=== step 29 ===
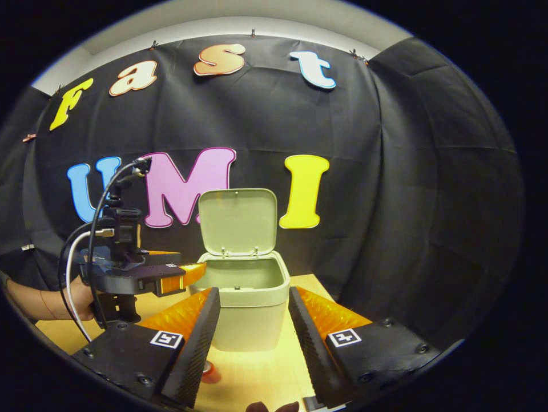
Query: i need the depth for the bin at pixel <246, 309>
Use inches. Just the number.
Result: 10.9
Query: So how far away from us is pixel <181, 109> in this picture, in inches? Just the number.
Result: 19.3
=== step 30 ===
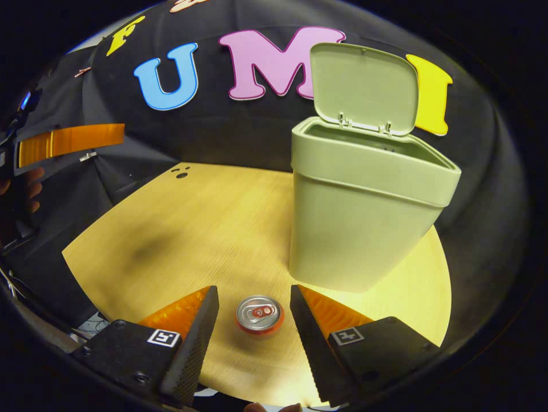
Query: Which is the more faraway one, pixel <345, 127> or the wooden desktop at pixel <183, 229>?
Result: wooden desktop at pixel <183, 229>
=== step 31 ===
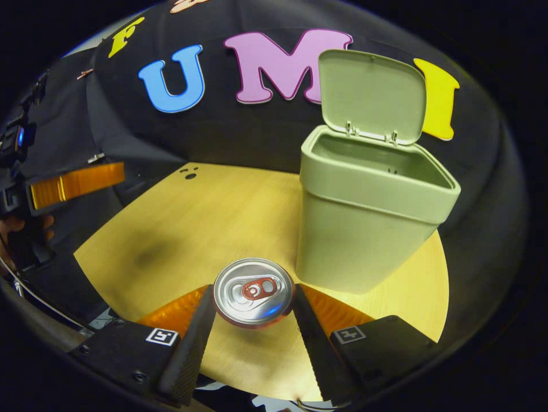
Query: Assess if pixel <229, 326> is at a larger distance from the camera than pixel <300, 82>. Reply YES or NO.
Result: NO.
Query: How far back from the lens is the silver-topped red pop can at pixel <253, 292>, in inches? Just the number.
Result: 4.8
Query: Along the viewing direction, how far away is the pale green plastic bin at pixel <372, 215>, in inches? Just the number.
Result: 7.2
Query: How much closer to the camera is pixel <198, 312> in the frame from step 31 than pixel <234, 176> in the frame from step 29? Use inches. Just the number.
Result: 19.3
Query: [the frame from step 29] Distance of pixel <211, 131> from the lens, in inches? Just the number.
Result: 21.0
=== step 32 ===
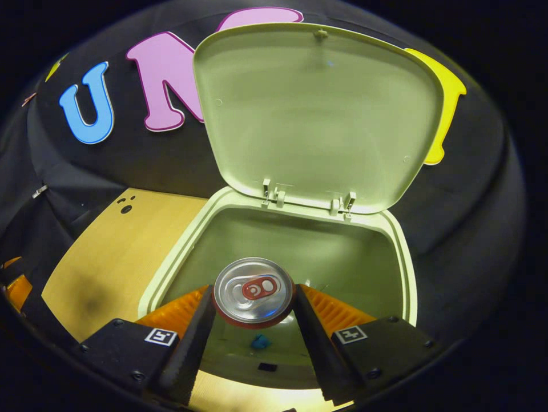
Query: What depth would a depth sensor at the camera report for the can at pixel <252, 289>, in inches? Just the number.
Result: 4.8
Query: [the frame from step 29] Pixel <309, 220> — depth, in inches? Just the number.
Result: 26.7
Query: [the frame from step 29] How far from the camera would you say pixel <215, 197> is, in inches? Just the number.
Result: 16.7
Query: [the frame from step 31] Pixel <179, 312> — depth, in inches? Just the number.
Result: 3.5
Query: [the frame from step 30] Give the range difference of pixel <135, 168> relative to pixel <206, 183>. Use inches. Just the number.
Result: 4.8
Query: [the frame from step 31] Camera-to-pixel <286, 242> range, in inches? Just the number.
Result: 16.8
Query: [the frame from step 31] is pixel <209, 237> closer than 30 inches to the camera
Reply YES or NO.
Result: YES.
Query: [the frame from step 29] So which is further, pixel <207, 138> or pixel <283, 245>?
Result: pixel <283, 245>
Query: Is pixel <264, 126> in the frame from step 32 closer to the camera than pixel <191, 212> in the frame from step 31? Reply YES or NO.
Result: YES.
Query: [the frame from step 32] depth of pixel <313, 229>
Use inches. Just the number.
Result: 8.7
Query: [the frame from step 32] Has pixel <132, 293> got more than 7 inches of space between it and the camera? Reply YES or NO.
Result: YES.
